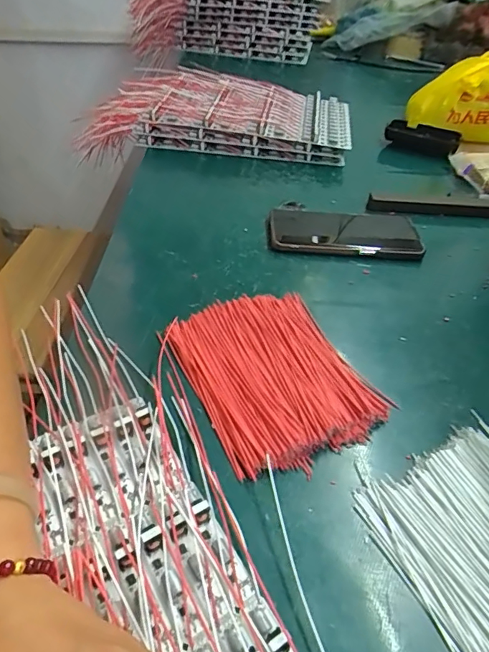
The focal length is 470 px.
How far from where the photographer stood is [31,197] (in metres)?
1.657

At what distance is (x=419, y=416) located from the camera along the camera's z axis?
0.347 m

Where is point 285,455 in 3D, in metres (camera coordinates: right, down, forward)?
(0.026, 0.083, 0.301)

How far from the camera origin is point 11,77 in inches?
55.13

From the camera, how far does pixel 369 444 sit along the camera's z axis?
327 millimetres

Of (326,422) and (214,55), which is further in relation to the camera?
(214,55)

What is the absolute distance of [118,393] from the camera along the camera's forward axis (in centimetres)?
33.0

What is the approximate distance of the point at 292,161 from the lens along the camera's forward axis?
25.99 inches

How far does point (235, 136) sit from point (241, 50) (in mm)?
509

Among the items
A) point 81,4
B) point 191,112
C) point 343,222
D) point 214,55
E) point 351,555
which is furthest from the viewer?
point 81,4

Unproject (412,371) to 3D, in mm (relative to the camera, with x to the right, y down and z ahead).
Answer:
(136, 37, 379)

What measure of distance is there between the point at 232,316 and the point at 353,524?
18.2 centimetres

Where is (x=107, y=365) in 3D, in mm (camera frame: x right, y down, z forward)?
(-103, 30, 351)

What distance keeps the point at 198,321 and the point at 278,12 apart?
3.016 ft

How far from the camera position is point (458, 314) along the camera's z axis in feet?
1.433

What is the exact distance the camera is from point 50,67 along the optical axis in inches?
52.43

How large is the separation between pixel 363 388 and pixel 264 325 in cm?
9.2

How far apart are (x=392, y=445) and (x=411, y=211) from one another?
34.1 centimetres

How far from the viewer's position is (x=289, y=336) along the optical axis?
378 mm

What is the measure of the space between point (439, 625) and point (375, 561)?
4.2cm

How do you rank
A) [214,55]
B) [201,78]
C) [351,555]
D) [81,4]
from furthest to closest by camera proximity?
[81,4], [214,55], [201,78], [351,555]

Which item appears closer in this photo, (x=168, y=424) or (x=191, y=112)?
(x=168, y=424)

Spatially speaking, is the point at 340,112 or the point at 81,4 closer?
the point at 340,112
